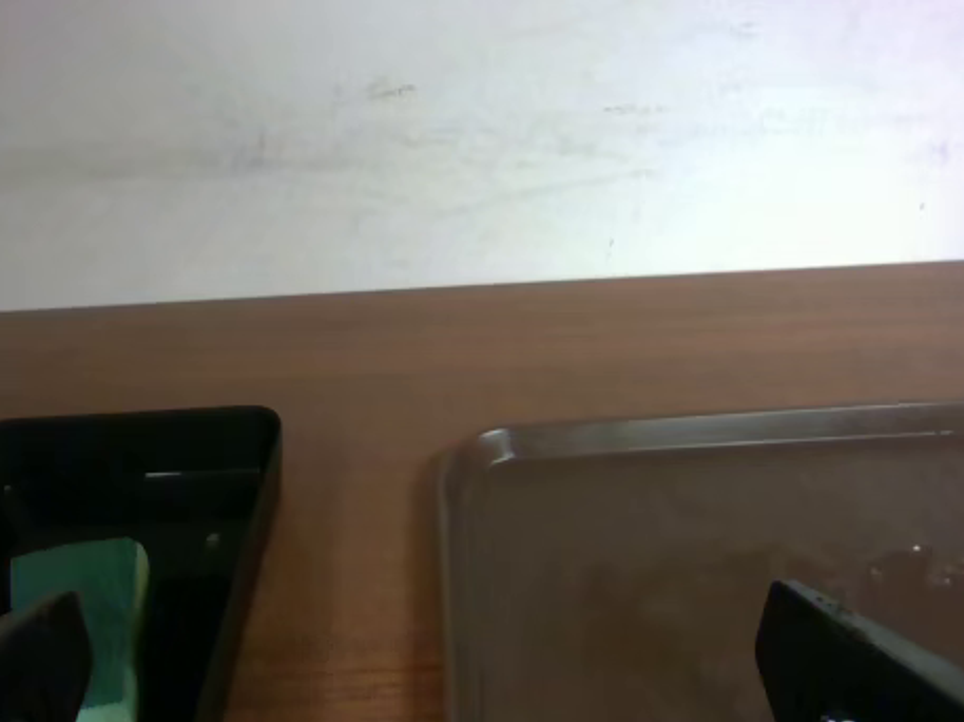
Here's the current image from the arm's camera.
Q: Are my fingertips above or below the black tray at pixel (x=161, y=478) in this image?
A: below
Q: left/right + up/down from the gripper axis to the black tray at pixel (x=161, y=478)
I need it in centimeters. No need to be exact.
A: left: 15, then down: 15
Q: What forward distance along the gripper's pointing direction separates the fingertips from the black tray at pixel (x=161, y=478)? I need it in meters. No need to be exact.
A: 0.25
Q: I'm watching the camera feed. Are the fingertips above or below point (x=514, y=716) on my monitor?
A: above
